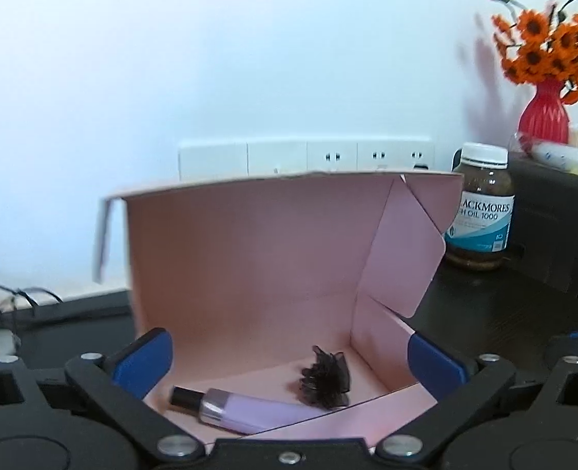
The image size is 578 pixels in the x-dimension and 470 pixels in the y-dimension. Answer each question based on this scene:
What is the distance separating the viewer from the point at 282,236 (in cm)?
23.9

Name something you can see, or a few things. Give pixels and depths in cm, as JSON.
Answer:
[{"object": "black cap", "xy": [186, 398], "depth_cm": 23.1}, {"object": "open pink cardboard box", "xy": [248, 262], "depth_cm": 24.2}]

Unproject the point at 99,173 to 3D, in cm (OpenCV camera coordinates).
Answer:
(-21.6, -7.0, 39.6)

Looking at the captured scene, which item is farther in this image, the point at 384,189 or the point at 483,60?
the point at 483,60

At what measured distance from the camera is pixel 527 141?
1.866 feet

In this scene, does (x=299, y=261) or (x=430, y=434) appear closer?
(x=430, y=434)

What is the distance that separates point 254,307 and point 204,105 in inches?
10.83

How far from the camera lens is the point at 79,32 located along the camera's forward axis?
13.33 inches

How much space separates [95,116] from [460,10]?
2.103ft

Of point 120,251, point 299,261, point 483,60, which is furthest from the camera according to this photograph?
point 483,60

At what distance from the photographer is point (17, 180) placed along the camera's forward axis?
34.9 centimetres

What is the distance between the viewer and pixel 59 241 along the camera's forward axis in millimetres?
390

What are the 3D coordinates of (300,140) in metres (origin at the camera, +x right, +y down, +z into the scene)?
(0.015, -0.126, 0.503)

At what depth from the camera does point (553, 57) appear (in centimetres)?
49.4

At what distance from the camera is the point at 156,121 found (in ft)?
1.349

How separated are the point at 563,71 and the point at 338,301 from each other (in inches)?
23.86

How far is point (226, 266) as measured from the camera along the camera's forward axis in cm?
23.7

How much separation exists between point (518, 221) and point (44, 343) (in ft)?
2.054
